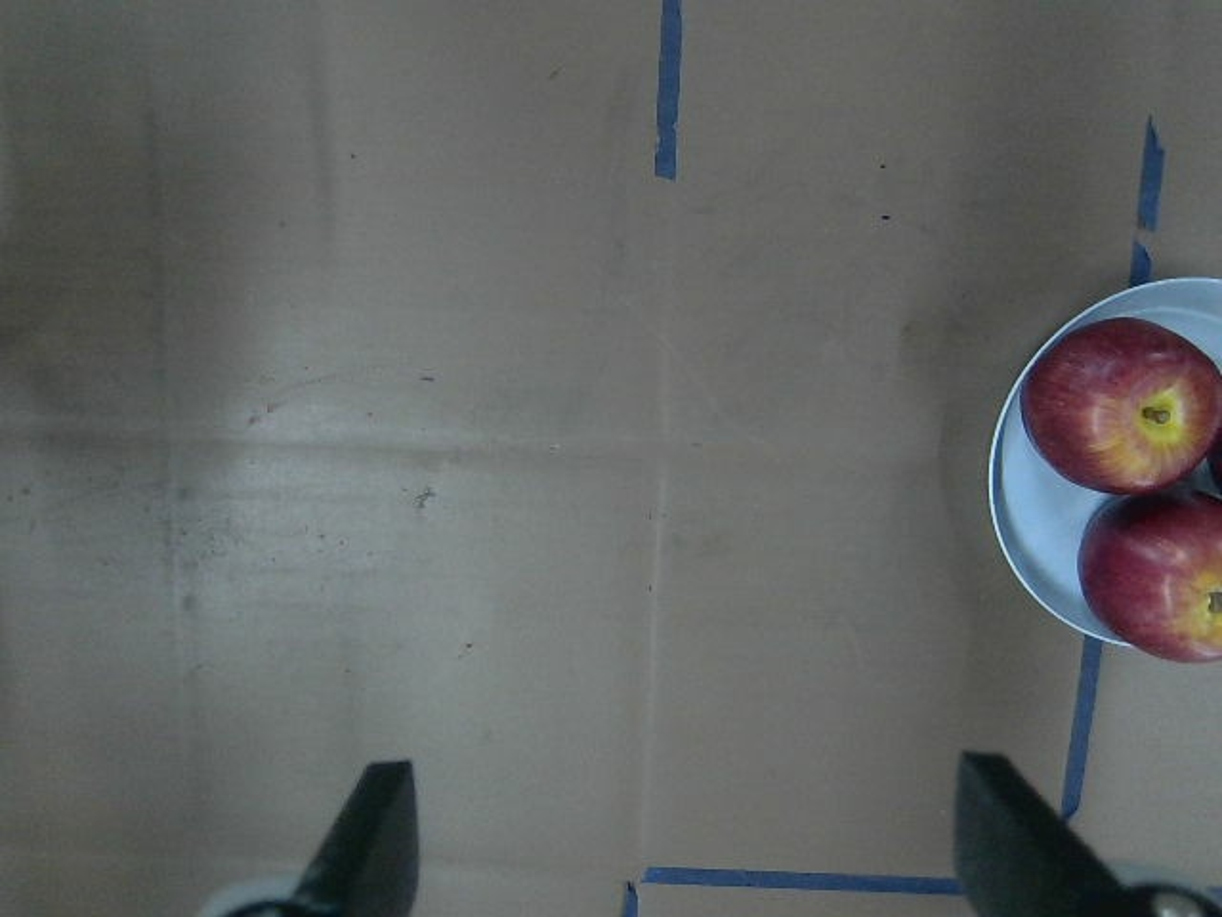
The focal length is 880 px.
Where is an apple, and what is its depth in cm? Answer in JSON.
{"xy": [1121, 400], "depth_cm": 37.6}
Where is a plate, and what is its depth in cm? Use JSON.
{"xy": [1041, 511], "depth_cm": 45.1}
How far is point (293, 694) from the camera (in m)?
0.473
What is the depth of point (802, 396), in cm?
44.7
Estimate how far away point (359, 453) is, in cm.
45.2
